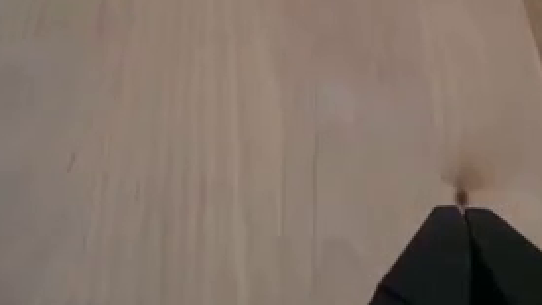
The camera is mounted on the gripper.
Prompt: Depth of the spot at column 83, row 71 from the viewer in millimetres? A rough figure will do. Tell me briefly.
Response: Roughly 175 mm from the viewpoint.

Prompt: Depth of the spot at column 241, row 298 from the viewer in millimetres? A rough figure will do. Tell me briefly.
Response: Roughly 147 mm from the viewpoint.

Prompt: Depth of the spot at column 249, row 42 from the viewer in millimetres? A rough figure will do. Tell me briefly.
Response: Roughly 187 mm from the viewpoint.

